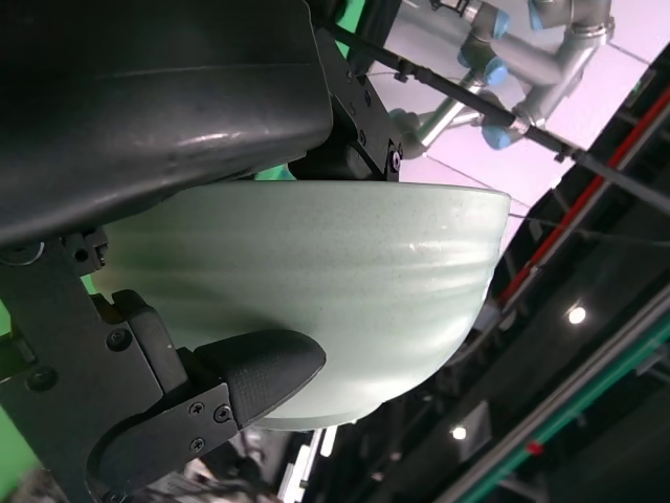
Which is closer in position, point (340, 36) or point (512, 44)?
point (340, 36)

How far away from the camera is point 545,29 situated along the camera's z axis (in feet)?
4.546

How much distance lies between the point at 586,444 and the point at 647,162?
7.743 feet

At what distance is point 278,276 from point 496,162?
1.949 m

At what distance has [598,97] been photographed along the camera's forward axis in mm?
1613

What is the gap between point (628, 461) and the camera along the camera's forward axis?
267.4 centimetres

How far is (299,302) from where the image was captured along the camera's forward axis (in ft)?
0.322

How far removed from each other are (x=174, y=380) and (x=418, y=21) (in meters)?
1.591

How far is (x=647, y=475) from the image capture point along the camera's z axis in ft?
8.438

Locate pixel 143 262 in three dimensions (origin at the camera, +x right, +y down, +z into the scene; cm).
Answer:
(-4.8, 0.2, 9.8)

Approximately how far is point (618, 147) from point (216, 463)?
13.178 feet

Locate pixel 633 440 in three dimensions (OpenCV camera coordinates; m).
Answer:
(1.935, 1.240, 2.679)

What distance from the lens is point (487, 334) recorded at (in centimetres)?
473.5

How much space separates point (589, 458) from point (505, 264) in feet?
7.876

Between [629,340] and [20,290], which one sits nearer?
[20,290]

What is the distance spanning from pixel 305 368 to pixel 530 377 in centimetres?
415.3

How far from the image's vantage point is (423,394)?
16.894 feet

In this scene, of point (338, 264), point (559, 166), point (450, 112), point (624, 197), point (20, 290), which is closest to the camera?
point (20, 290)

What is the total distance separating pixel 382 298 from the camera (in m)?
0.102

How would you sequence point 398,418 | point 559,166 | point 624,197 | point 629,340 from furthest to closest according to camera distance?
point 398,418 > point 624,197 > point 629,340 > point 559,166

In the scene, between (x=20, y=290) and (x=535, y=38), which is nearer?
(x=20, y=290)

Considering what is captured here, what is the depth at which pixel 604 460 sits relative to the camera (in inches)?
110.37

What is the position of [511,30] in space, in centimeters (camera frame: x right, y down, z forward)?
(59.1, -77.7, 141.4)
